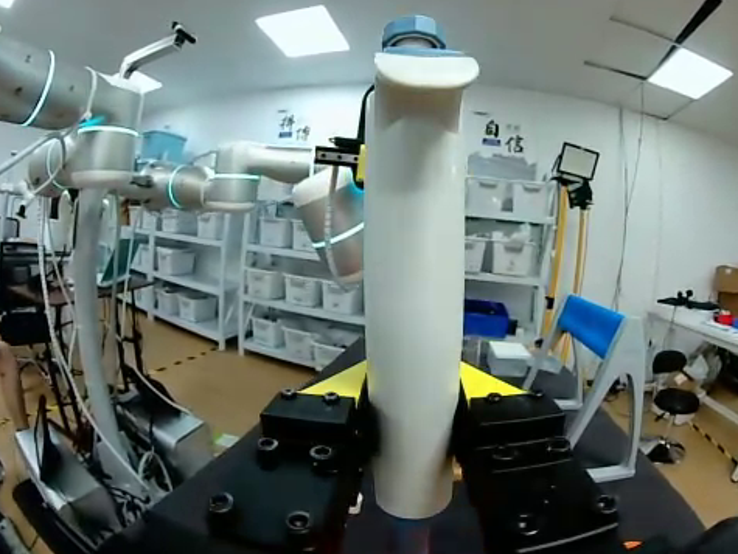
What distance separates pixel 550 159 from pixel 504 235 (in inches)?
41.41

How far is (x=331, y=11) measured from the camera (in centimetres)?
170.7

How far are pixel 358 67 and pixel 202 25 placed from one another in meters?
1.47

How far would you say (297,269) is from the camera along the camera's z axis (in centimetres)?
296.9

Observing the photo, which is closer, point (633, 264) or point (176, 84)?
point (633, 264)

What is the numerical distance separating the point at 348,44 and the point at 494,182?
161.0 cm

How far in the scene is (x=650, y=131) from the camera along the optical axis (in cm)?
202.4

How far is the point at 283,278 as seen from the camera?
2634mm

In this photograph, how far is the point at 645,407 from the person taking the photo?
1742mm

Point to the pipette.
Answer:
[414,286]

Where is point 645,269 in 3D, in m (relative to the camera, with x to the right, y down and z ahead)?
(2.450, -0.007, 2.168)

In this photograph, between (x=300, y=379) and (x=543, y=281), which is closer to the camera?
(x=543, y=281)

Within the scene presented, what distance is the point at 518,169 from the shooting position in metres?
2.43

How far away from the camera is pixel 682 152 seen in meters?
1.92

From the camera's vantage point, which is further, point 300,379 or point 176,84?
point 176,84

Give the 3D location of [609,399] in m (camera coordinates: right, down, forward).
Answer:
(1.919, 1.084, 2.028)

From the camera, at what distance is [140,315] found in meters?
3.13

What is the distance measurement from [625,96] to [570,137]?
0.71 meters
